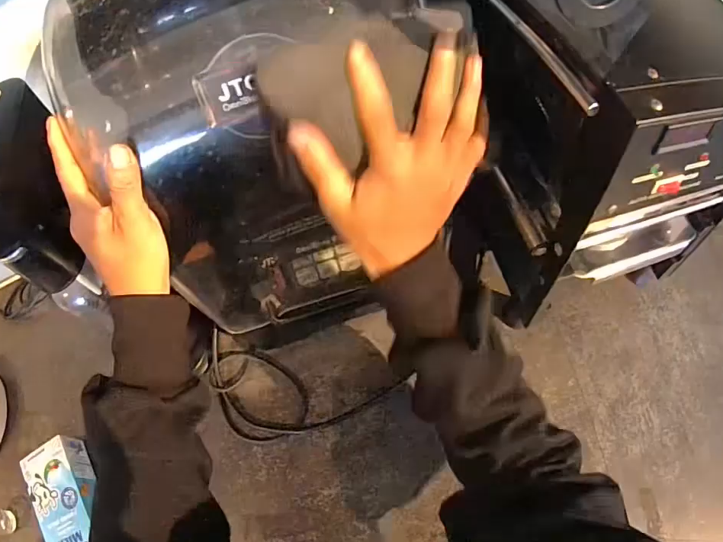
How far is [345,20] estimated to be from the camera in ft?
0.831

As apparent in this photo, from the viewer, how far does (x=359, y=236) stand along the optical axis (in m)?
0.306

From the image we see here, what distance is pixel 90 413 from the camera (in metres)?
0.277

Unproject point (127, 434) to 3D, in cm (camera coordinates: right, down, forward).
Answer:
(-15.0, 10.4, 26.2)

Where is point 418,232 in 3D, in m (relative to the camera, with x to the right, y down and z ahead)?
(0.039, -0.026, 0.316)

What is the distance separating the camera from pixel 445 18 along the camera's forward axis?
0.246m

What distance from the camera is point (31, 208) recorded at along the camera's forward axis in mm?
303

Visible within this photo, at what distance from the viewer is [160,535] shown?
26.2 cm

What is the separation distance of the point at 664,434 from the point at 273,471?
1.646 ft

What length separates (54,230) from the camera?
33.1cm

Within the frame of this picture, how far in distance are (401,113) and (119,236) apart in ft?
0.640

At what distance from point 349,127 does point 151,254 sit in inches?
5.98

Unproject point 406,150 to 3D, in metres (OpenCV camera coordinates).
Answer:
(0.029, -0.074, 0.282)

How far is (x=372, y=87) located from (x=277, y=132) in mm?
63

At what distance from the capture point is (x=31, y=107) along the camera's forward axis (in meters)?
0.290

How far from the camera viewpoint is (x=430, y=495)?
49.7 centimetres
